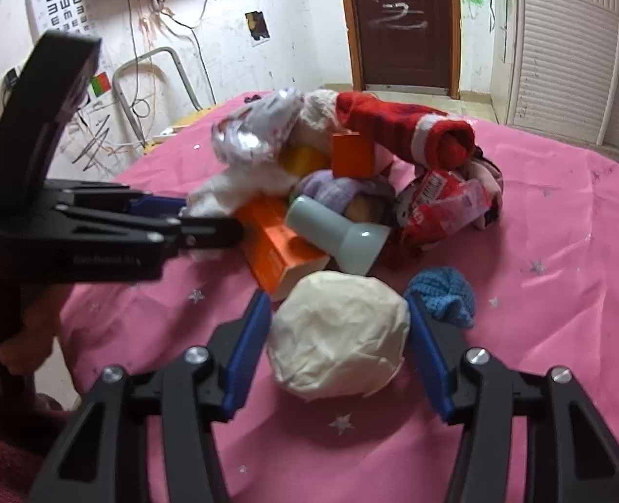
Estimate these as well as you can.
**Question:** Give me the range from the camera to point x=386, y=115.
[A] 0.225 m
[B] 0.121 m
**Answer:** B

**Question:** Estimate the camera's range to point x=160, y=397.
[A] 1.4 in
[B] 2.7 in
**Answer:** B

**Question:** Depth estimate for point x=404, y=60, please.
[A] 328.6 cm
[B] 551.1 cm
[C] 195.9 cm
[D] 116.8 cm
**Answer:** C

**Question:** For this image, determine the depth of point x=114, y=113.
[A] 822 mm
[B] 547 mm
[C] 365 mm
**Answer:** A

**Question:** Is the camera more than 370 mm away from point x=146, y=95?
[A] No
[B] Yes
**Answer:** B

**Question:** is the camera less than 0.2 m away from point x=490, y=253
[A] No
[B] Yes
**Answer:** B

